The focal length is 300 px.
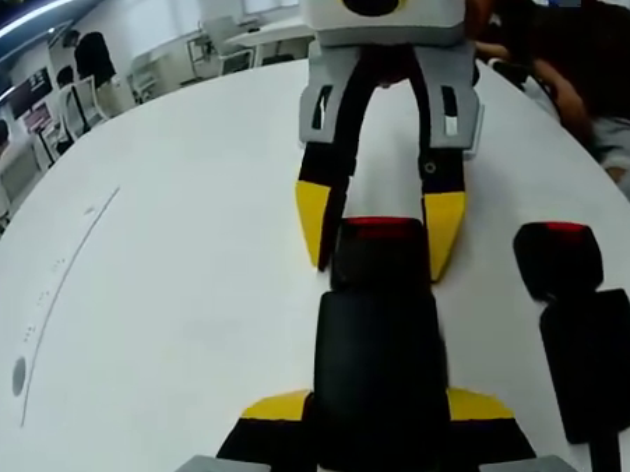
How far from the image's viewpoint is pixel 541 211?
0.565ft

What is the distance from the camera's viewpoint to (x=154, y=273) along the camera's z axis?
7.93 inches

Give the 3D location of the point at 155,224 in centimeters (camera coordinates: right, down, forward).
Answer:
(-14.8, -1.2, 24.3)

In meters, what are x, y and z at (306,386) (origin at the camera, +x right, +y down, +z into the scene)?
(-0.006, 0.071, 0.129)

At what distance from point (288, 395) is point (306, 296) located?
72 millimetres

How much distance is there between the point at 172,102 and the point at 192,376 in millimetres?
607

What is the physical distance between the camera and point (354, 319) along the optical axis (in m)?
0.11

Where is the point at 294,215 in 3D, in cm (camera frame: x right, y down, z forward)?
(-1.5, -1.4, 21.2)

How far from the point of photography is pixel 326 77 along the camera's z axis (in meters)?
0.15

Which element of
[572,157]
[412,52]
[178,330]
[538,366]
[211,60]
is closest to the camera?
[538,366]

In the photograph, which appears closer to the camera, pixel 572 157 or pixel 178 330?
pixel 178 330

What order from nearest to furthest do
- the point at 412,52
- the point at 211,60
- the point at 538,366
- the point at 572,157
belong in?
the point at 538,366 < the point at 412,52 < the point at 572,157 < the point at 211,60

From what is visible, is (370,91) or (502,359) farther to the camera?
(370,91)

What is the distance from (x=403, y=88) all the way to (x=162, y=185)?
1.078 ft

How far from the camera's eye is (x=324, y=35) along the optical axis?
13.0 centimetres

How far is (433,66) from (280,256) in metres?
0.14

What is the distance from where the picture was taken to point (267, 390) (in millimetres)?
130

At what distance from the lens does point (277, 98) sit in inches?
15.70

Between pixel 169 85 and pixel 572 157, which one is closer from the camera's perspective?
pixel 572 157

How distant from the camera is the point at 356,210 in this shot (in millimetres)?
204

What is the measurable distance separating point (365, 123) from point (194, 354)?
0.868ft

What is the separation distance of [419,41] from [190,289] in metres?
0.20

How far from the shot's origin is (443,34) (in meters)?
0.11
